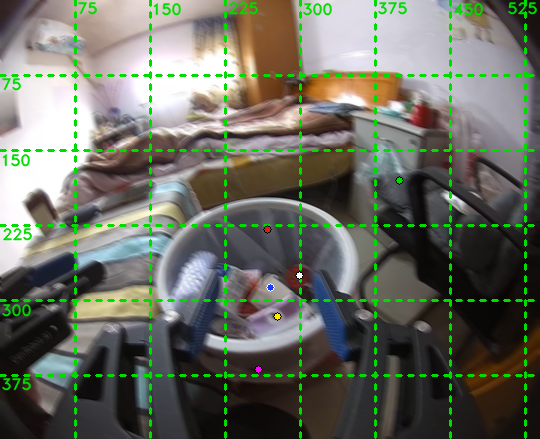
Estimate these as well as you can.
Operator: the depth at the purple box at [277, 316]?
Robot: Roughly 18.2 centimeters
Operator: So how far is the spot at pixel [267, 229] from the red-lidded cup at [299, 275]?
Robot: Roughly 9.2 centimeters
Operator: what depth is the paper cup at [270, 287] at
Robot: Roughly 26.3 centimeters
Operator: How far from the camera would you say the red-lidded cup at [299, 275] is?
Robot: Roughly 31.1 centimeters
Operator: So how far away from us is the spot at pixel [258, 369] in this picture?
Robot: Roughly 20.4 centimeters
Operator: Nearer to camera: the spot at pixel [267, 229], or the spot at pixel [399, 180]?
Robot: The spot at pixel [267, 229]
